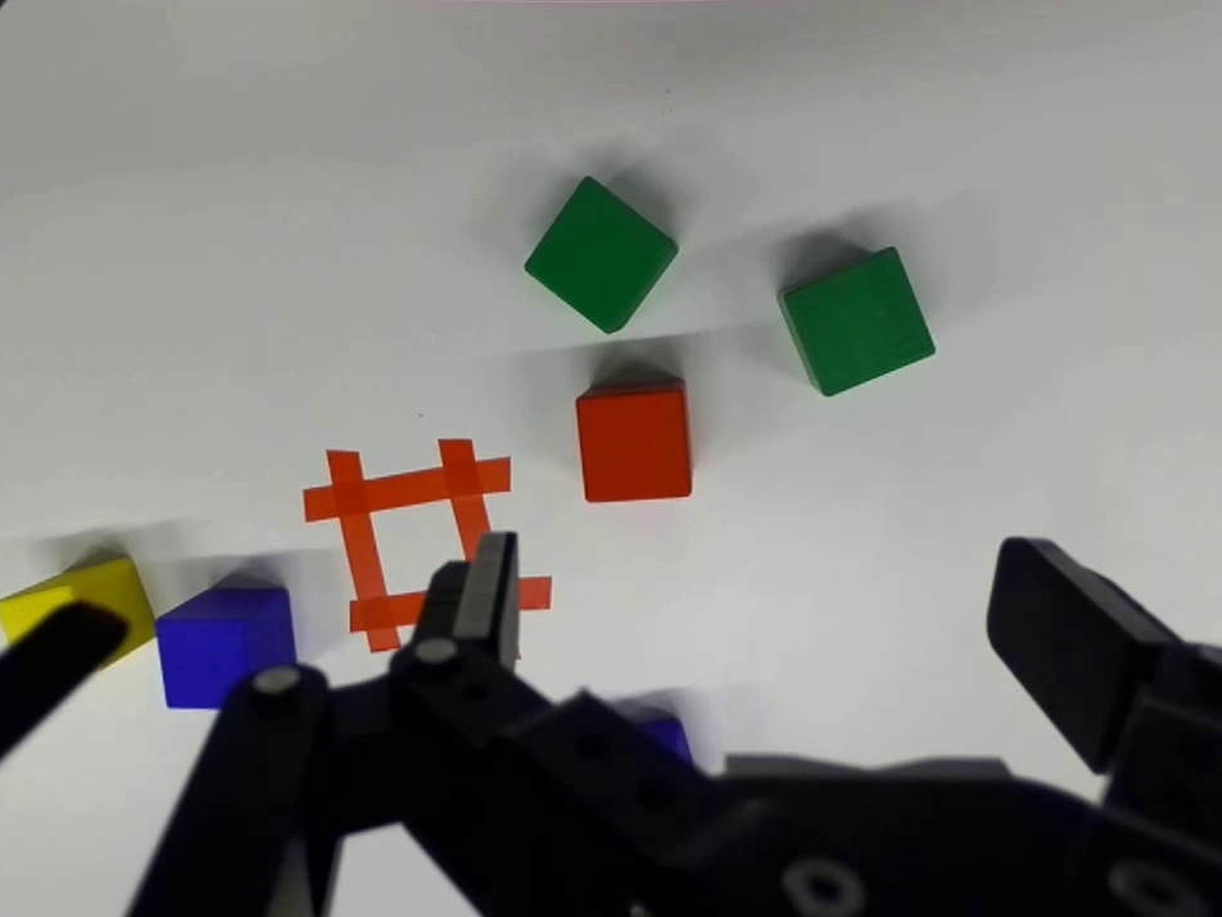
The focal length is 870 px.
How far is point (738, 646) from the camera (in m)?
0.457
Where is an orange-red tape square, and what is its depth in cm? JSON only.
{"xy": [404, 490], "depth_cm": 47.0}
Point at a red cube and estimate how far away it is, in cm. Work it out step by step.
Pixel: (637, 443)
Edges: (629, 387), (639, 499)
Size in pixels = √((639 − 629)² + (499 − 387)²) = 112 px
Actual size ≈ 5.1 cm
Depth = focal length × actual size ÷ size in pixels = 870 × 5.1 ÷ 112 = 39.6 cm
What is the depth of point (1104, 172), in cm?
39.1
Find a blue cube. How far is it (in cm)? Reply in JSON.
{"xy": [225, 647], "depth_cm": 44.7}
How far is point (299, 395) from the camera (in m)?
0.470
